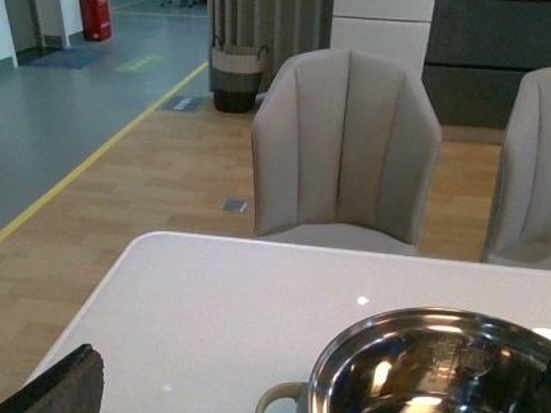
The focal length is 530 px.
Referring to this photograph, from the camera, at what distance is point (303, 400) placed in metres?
0.383

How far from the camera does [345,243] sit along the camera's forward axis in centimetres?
147.5

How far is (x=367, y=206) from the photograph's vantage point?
1.536 metres

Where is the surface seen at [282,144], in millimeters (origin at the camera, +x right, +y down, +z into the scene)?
(17, -164, 1437)

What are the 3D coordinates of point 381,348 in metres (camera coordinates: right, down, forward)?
(0.090, 0.120, 0.440)

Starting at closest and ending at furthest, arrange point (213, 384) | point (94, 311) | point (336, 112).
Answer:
point (213, 384) → point (94, 311) → point (336, 112)

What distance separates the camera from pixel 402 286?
76.5 centimetres

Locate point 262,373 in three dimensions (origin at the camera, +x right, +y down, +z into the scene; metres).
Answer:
(-0.015, 0.192, 0.595)

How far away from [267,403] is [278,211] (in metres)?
1.126

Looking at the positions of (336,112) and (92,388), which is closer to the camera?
(92,388)

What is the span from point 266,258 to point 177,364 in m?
0.256

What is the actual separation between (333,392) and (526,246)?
1259 mm

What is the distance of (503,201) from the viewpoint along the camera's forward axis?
1.380 meters

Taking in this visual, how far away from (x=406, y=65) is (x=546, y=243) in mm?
634

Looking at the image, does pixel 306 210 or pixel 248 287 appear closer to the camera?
pixel 248 287

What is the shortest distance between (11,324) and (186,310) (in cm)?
144.7

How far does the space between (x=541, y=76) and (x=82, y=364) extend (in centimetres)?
151.0

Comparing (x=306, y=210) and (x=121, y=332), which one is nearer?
(x=121, y=332)

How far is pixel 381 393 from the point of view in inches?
17.50

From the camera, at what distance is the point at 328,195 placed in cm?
154.4

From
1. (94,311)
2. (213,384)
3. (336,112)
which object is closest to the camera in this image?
(213,384)

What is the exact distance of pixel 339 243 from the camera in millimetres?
1475

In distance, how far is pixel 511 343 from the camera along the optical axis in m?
0.438
